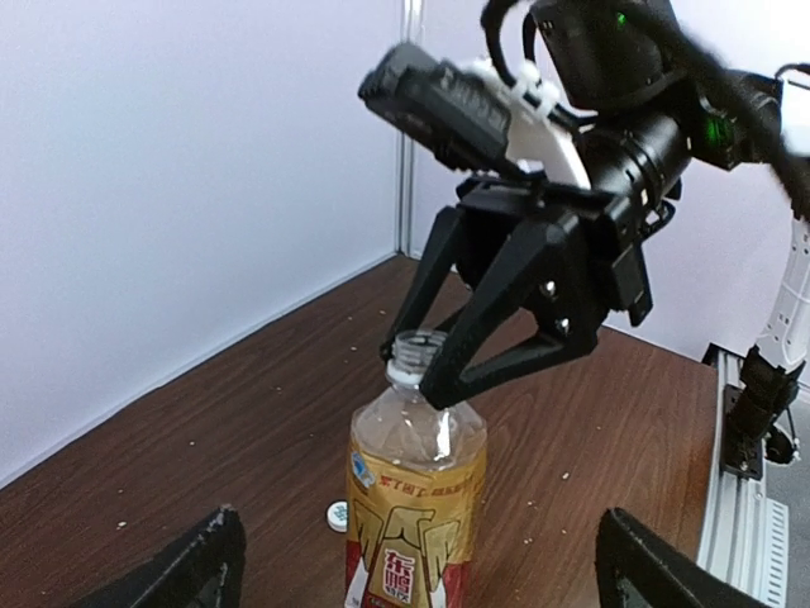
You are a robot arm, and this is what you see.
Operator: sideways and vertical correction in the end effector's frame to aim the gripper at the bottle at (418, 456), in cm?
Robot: left: 0.1, then down: 3.4
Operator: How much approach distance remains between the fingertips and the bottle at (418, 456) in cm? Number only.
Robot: 6.6
